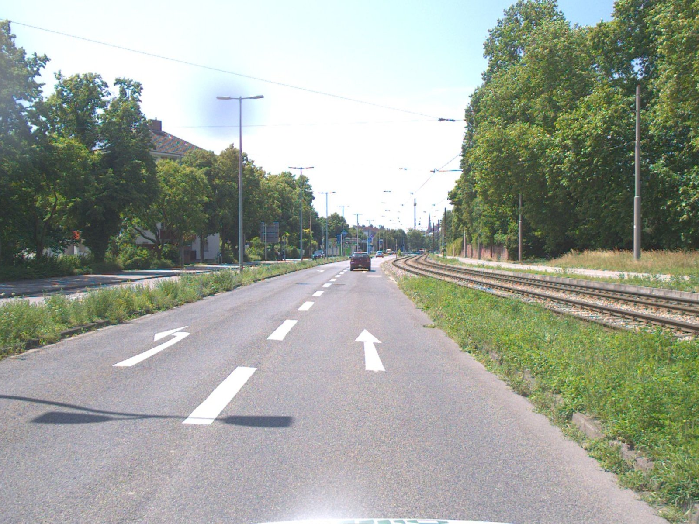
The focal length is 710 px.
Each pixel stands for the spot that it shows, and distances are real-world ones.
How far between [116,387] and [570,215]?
60487 mm

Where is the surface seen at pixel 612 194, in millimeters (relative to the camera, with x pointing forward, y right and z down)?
(51011, 19064, -4668)

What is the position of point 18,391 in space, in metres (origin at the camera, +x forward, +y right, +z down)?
(7.66, -3.57, 1.33)

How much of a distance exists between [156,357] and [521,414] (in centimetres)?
552

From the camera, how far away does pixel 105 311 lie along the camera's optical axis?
575 inches

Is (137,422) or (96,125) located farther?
(96,125)

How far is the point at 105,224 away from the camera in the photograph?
165ft

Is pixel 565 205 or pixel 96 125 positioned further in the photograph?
pixel 565 205

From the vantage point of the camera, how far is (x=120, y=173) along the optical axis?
50.3 m

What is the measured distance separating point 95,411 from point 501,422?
390cm

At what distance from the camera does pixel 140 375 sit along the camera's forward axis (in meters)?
8.73

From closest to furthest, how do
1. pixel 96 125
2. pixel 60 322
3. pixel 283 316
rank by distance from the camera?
1. pixel 60 322
2. pixel 283 316
3. pixel 96 125

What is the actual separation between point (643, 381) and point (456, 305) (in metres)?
10.8

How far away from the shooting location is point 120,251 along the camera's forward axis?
2320 inches

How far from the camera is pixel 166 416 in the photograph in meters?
6.55

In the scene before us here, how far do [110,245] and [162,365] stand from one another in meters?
52.5

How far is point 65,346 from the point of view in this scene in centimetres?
1133

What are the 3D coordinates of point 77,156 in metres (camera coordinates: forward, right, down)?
(40.79, -15.71, -5.78)

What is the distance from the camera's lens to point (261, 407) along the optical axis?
7.10m

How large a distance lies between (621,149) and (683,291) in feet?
106

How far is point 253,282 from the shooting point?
3341cm

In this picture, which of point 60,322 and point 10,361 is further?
point 60,322

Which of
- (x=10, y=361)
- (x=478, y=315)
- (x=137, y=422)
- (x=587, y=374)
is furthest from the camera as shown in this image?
(x=478, y=315)
